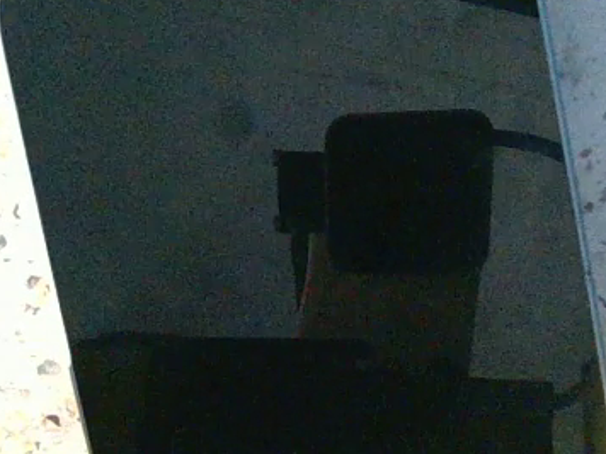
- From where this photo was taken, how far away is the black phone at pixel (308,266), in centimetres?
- 9.6 cm.
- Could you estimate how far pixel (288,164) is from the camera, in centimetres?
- 9.5 cm.
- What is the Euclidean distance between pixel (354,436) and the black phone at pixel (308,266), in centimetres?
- 2.5 cm.
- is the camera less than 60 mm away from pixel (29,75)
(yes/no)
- No.
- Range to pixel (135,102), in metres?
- 0.097 m.
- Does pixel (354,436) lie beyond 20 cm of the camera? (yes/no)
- No.
